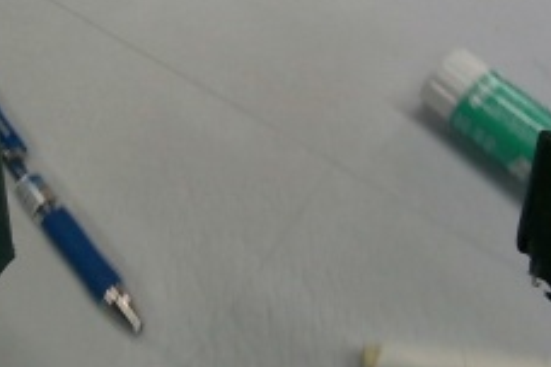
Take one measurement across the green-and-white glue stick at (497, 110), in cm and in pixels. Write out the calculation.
Actual span ≈ 2.3 cm
Edges: (474, 140), (516, 87)
Span in pixels = √((516 - 474)² + (140 - 87)²) = 68 px
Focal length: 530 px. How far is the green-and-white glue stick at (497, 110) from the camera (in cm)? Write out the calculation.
Distance = focal length × actual span / span in pixels = 530 × 2.3 / 68 = 17.9 cm
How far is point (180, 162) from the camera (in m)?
0.214
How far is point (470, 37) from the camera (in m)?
0.230
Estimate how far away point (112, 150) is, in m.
0.220
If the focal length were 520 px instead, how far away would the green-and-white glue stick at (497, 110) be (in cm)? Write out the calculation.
Distance = focal length × actual span / span in pixels = 520 × 2.3 / 68 = 17.6 cm
